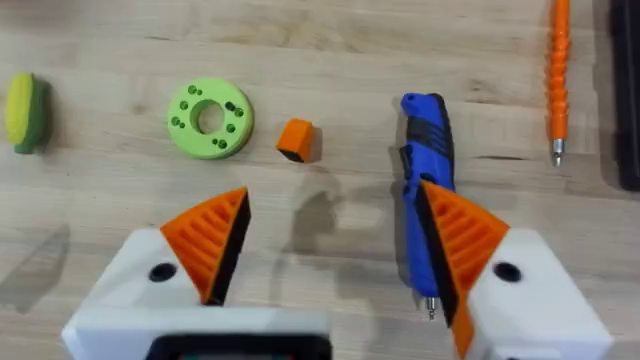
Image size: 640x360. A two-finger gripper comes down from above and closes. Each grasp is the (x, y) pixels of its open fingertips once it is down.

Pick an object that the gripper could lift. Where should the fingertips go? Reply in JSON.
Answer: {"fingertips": [[215, 118], [241, 80]]}

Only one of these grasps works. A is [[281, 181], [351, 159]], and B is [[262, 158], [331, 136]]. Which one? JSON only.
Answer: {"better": "B", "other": "slips"}

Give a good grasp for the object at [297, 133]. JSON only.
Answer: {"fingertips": [[273, 133], [317, 142]]}

